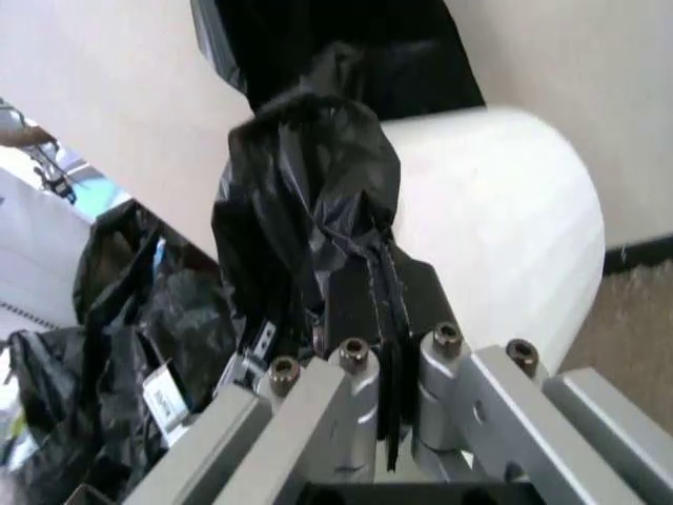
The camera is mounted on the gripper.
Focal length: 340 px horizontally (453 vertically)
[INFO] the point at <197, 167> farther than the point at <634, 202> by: 0.140m
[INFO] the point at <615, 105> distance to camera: 0.402m
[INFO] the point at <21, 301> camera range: 1.084m
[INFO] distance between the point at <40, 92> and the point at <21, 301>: 0.781m
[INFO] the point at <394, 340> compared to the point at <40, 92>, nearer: The point at <394, 340>
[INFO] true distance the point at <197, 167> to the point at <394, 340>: 0.611m
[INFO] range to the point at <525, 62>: 0.389m
